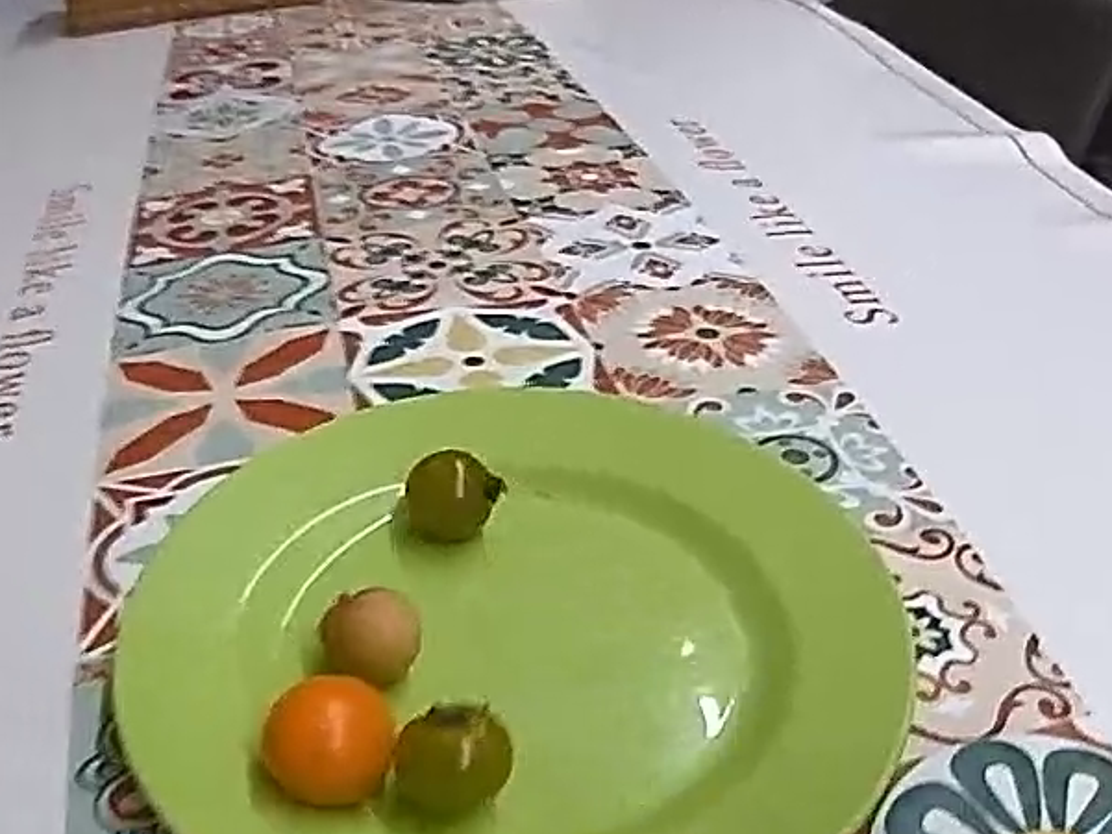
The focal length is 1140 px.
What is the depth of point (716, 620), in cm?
32.8
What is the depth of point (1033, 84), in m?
0.683
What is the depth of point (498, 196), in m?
0.577
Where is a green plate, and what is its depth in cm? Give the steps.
Location: (670, 664)
Endpoints: (111, 682), (913, 682)
Apparent span = 913 - 111 = 802 px
True span ~ 21.4 cm
Depth = focal length * true span / apparent span = 1140 * 21.4 / 802 = 30.4 cm
